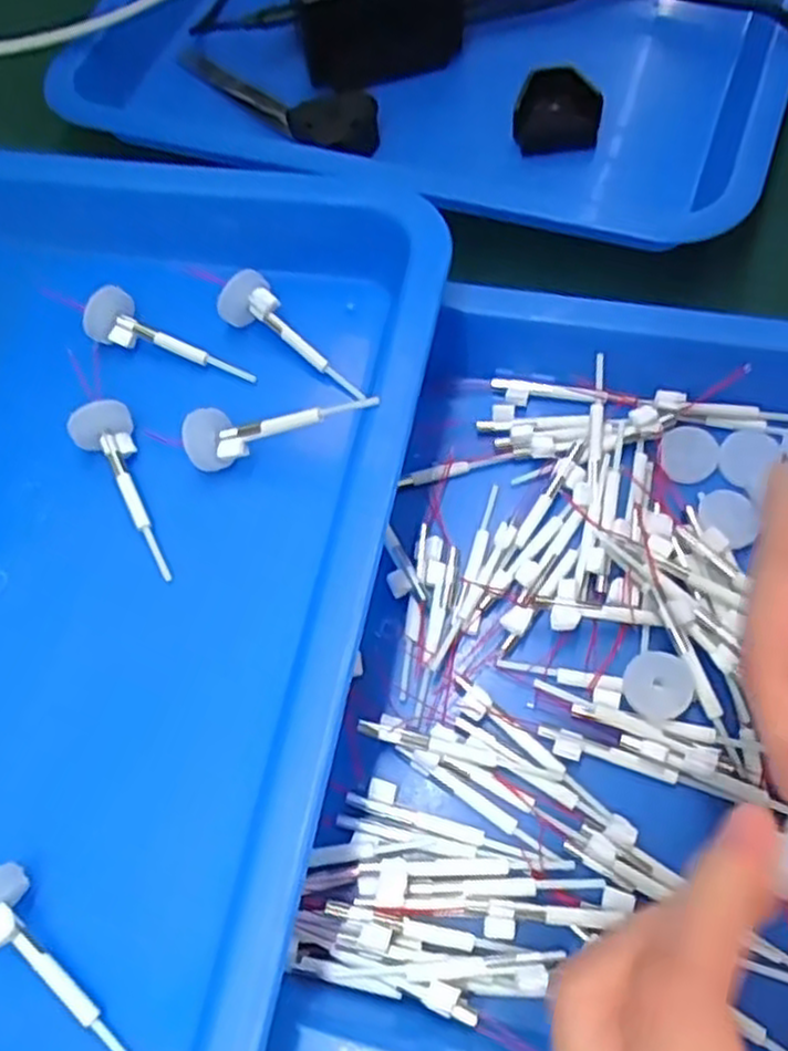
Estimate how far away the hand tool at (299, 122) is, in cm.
40.5
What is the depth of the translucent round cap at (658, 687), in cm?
26.4
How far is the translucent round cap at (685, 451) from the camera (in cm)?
30.4
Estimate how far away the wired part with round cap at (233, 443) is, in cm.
27.1
